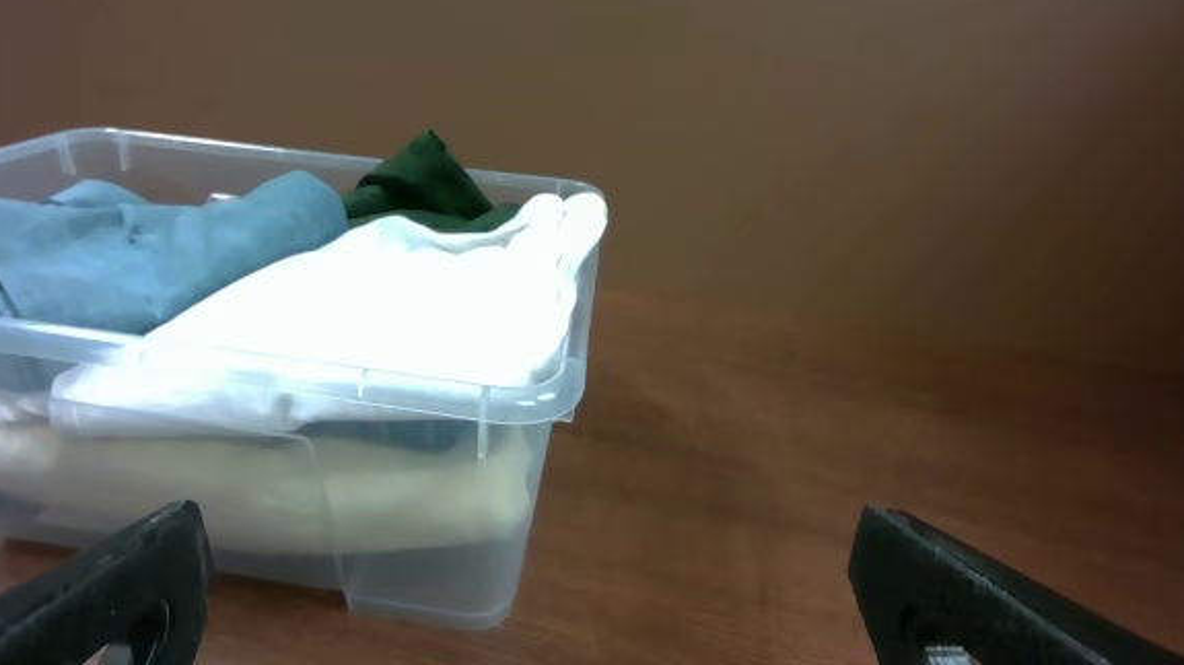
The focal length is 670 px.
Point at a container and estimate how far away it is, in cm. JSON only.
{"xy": [355, 513], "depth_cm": 26.8}
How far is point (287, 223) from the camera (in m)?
0.350
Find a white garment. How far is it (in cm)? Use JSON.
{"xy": [419, 313], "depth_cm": 28.1}
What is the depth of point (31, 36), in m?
0.638
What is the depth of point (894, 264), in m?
0.573
